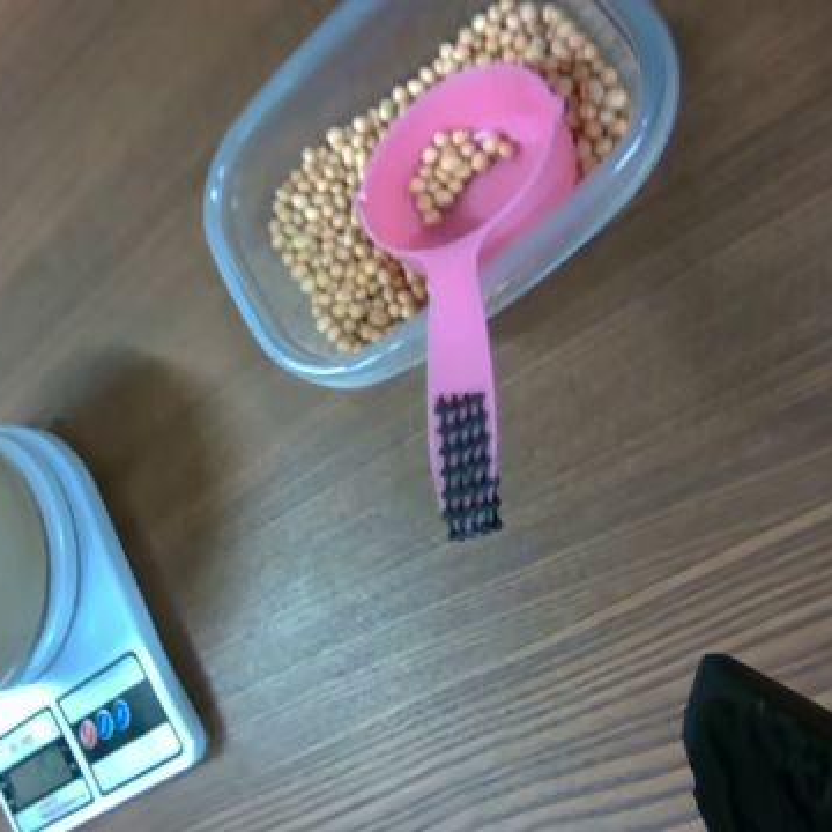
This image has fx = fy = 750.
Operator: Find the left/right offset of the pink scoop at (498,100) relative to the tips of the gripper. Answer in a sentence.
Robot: Measured left/right from the fingertips, the pink scoop at (498,100) sits 2.3 in to the right.
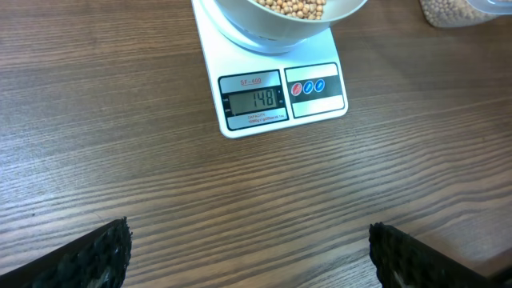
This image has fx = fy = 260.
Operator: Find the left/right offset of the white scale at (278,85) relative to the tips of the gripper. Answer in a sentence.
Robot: Measured left/right from the fingertips, the white scale at (278,85) sits 0.9 in to the right.
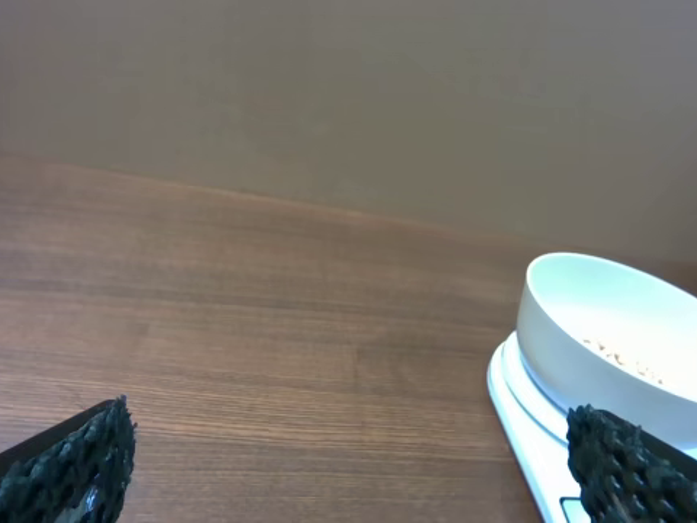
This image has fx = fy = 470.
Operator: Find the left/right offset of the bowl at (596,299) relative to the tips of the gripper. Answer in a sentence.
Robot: Measured left/right from the fingertips, the bowl at (596,299) sits 7.7 in to the right.
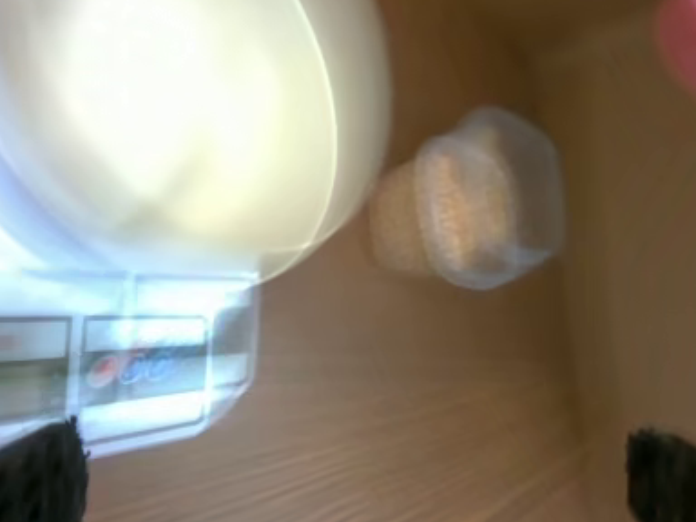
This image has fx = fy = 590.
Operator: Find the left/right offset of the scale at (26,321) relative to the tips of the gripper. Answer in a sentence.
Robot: Measured left/right from the fingertips, the scale at (26,321) sits 5.3 in to the left.
